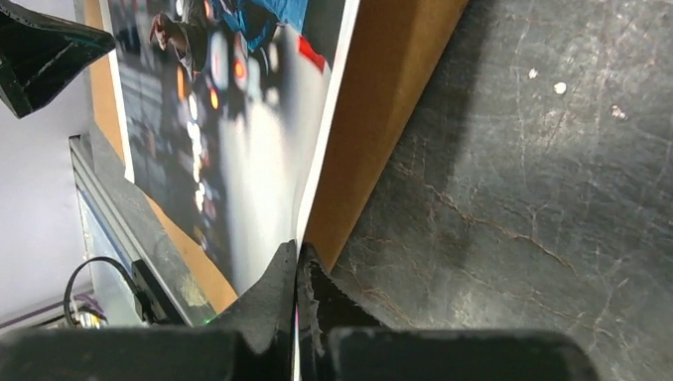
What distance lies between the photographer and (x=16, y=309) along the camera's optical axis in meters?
0.61

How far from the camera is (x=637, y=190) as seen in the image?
103 millimetres

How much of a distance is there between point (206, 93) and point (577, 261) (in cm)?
18.2

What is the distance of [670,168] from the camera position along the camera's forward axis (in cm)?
9.7

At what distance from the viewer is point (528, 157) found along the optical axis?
118mm

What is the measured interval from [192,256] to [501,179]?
0.24 meters

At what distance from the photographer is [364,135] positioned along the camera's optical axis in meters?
0.15

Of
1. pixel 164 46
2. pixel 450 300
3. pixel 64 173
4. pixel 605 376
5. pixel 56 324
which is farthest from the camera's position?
pixel 56 324

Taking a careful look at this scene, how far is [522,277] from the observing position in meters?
0.13

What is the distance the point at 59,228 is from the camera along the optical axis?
581mm

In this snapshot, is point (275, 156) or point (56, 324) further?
point (56, 324)

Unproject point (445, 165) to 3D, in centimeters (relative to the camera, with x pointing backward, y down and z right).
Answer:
(-13.7, -0.8, 3.3)

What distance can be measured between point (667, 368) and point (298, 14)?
5.90 inches

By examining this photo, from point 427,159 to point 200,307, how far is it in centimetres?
25.6

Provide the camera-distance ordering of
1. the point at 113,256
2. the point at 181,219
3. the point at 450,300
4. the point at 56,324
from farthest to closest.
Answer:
the point at 56,324 > the point at 113,256 > the point at 181,219 > the point at 450,300

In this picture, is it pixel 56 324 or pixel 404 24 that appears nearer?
pixel 404 24

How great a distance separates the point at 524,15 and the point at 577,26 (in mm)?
13

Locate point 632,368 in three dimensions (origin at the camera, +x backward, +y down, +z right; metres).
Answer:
(-0.113, 0.045, 0.075)

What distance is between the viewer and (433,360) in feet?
0.11

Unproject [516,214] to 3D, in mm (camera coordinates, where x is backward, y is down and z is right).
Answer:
(-124, 7, 50)

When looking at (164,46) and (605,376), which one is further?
(164,46)

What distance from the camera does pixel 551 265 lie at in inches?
4.77

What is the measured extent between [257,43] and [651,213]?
14.6 cm
